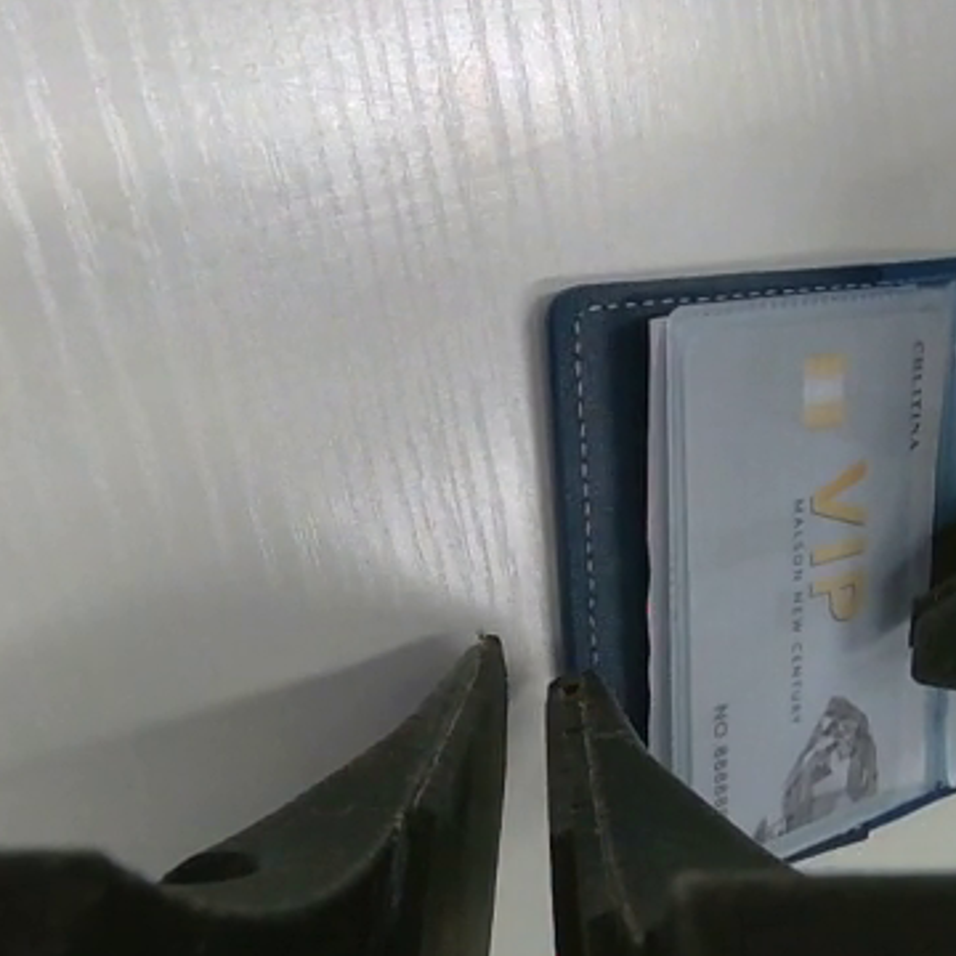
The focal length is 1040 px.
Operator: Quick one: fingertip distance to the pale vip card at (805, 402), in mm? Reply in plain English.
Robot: Straight-line range from the fingertips to the pale vip card at (805, 402): 64 mm.
